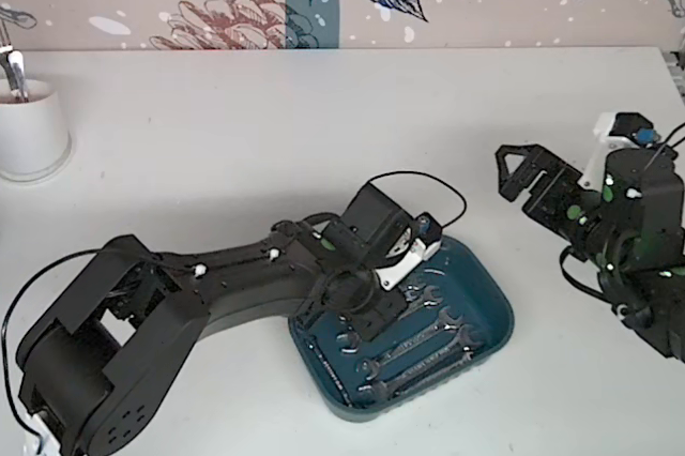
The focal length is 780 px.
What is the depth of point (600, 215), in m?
0.716
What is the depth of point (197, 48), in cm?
126.0
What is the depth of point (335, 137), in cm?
113.8
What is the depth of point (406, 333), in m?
0.937
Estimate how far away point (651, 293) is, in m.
0.645
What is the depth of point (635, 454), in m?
0.850
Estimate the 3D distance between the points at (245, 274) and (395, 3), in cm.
71.8
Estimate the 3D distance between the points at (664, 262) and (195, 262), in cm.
41.1
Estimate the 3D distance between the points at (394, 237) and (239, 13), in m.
0.555
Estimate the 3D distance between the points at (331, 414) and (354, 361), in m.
0.069
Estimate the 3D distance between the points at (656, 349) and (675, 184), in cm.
13.9
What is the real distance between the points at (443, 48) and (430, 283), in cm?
44.5
